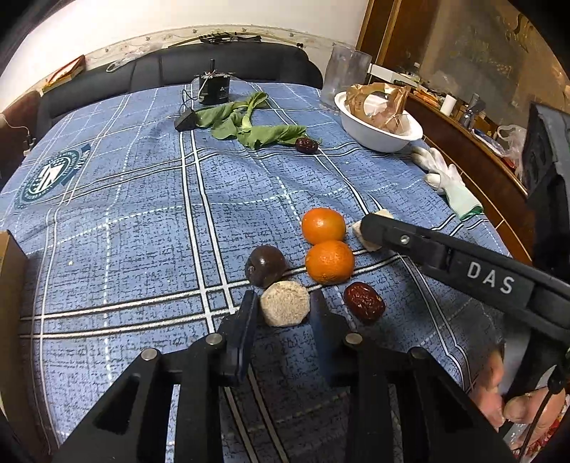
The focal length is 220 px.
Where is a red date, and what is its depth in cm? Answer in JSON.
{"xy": [364, 302], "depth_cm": 12.6}
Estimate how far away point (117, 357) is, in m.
0.086
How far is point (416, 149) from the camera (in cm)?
31.6
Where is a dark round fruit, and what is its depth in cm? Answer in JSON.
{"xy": [265, 265], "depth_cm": 12.2}
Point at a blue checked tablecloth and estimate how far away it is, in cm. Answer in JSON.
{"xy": [143, 221], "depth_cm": 14.5}
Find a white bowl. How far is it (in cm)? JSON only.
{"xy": [374, 132], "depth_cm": 25.0}
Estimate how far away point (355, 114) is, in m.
0.271
